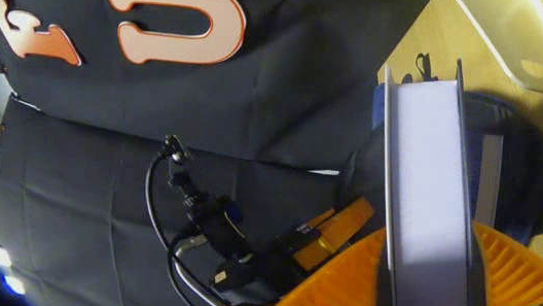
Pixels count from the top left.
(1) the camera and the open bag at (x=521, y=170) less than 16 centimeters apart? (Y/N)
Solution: N.
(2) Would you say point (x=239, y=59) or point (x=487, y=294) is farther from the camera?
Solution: Point (x=239, y=59).
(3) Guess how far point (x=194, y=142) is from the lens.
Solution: Approximately 98.6 centimeters.
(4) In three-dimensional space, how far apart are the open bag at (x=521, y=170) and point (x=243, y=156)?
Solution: Approximately 82.9 centimeters.
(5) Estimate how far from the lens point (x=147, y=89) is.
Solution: Approximately 80.2 centimeters.
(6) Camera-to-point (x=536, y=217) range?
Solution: Approximately 28.5 centimeters.
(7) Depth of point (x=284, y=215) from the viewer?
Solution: Approximately 94.6 centimeters.
